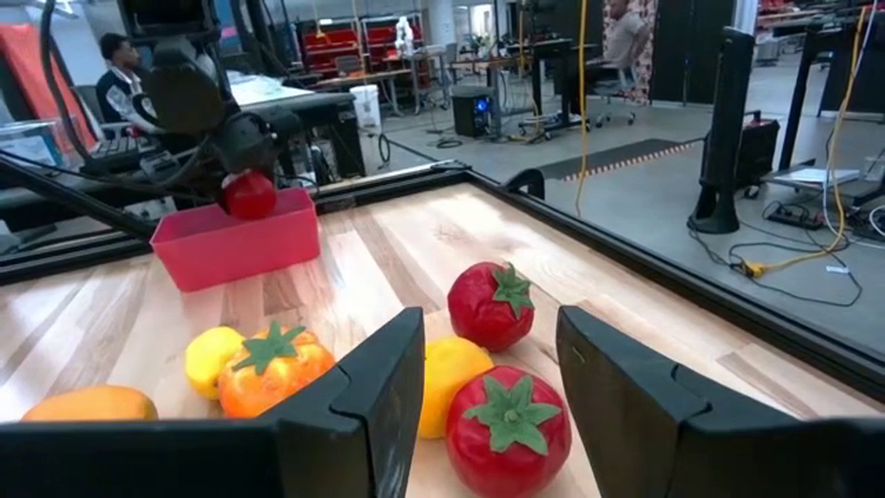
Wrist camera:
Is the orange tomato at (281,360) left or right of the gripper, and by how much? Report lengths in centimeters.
left: 11.5 cm

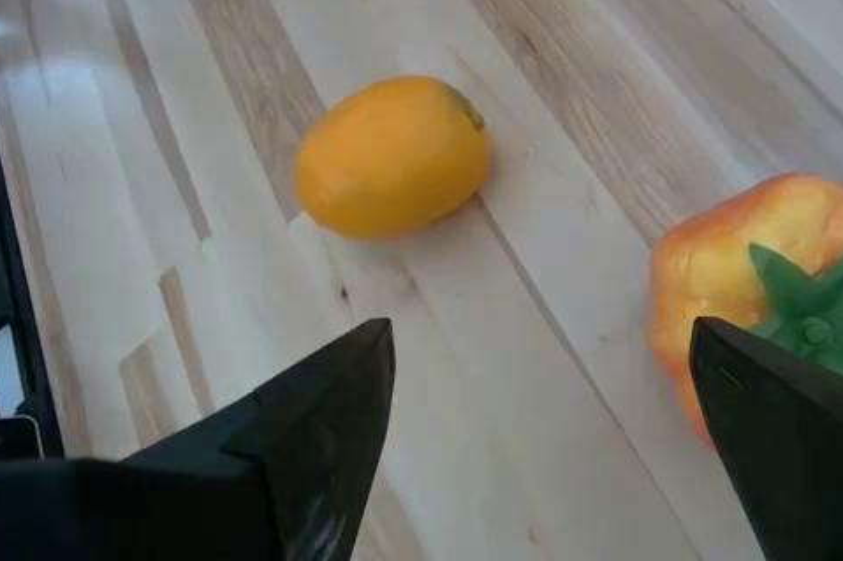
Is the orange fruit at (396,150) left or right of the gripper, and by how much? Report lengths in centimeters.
left: 4.4 cm

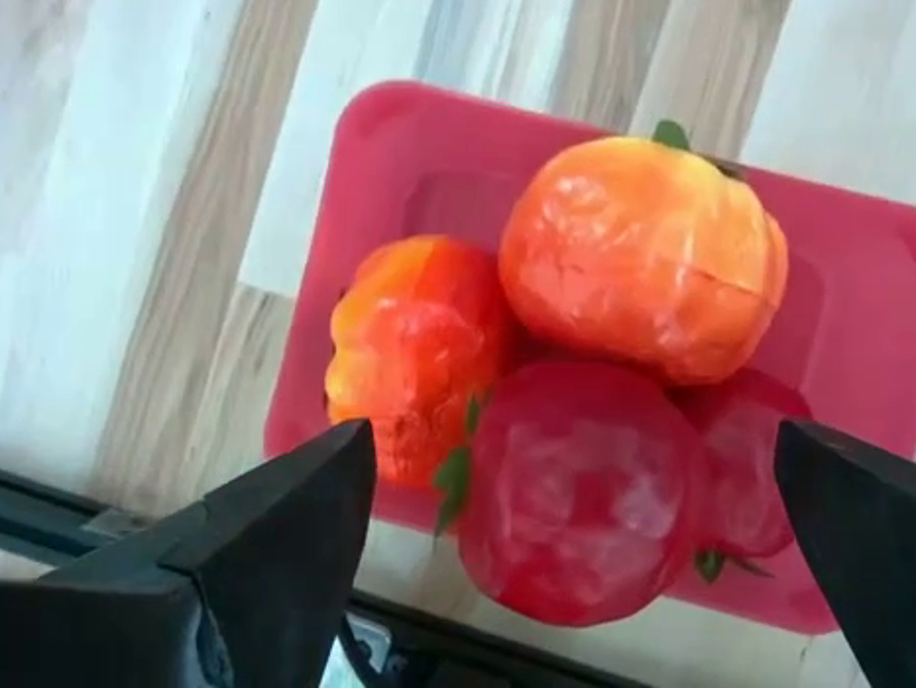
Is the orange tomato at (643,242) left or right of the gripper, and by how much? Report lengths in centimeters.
right: 2.0 cm

